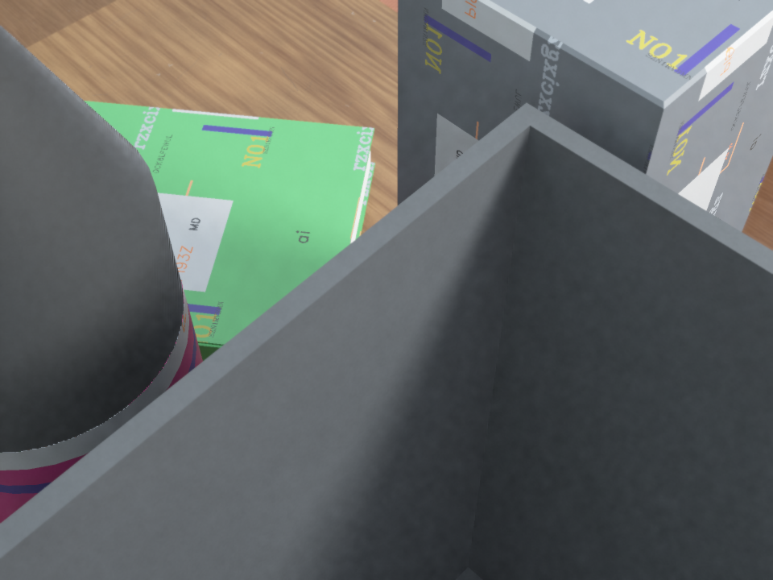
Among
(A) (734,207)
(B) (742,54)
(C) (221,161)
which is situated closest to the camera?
(B) (742,54)

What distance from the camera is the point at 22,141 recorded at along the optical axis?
199 millimetres

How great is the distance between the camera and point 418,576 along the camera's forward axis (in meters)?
0.331

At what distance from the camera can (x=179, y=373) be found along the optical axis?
0.264 meters

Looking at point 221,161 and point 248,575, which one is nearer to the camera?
point 248,575

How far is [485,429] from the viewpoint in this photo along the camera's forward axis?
29.6 cm

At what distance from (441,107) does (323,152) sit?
0.751 feet

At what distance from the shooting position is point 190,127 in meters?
0.482

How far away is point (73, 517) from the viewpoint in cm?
15.9

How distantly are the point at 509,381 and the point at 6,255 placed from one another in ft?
0.422

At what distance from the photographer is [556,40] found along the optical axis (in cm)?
20.7

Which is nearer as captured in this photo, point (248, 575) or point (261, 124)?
point (248, 575)

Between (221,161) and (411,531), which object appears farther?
(221,161)

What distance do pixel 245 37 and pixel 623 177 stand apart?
39.9 centimetres

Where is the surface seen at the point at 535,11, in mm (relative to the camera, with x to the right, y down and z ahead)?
(30, -56, 213)

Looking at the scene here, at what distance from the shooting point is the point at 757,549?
235 millimetres

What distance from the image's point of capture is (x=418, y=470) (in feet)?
0.889

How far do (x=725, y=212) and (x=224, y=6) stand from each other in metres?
0.372

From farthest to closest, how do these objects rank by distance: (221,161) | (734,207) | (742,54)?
(221,161) > (734,207) > (742,54)

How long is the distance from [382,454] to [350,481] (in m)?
0.011

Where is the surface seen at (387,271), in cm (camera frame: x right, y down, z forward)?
(0.0, -0.3, 19.2)

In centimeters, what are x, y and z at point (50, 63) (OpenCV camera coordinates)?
(-17.5, -11.8, 54.6)
